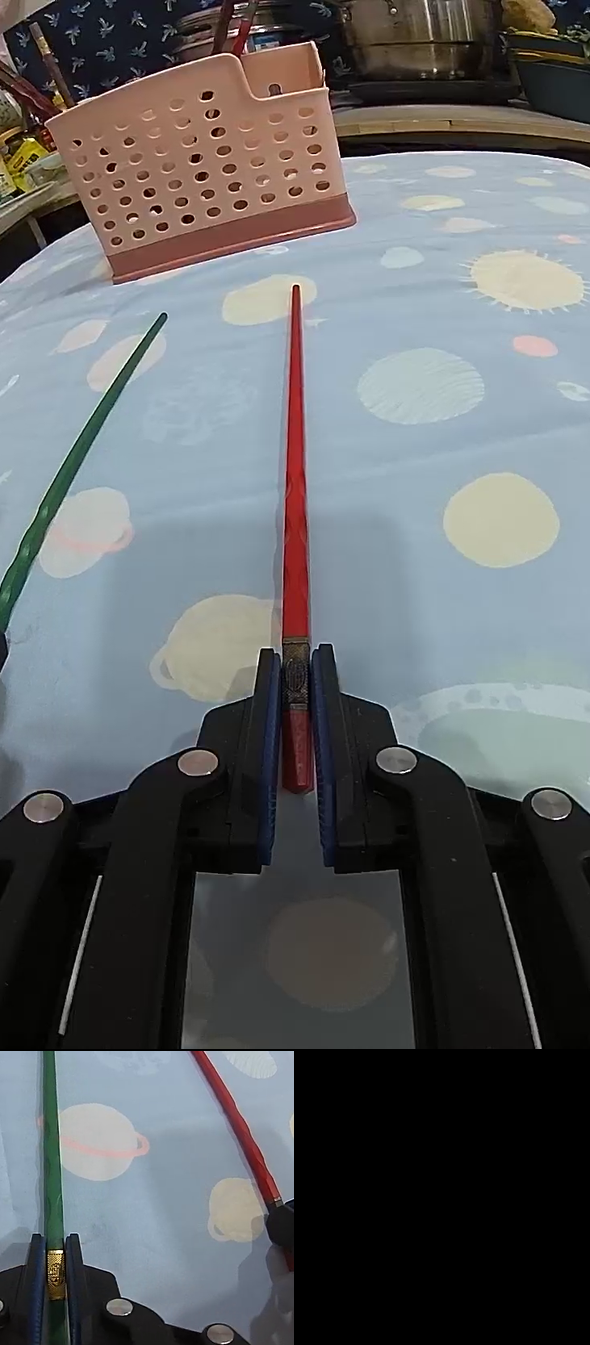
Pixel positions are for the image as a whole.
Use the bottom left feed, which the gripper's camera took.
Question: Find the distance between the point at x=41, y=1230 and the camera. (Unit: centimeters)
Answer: ~12.8 cm

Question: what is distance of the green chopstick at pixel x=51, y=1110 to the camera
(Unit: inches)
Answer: ~5.8 in

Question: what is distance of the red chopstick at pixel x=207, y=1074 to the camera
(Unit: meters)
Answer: ~0.191 m

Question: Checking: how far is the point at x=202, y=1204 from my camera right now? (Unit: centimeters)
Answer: ~15.7 cm

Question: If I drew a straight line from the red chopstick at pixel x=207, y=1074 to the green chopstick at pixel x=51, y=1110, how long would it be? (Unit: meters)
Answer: ~0.101 m

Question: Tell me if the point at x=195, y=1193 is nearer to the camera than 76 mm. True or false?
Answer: False

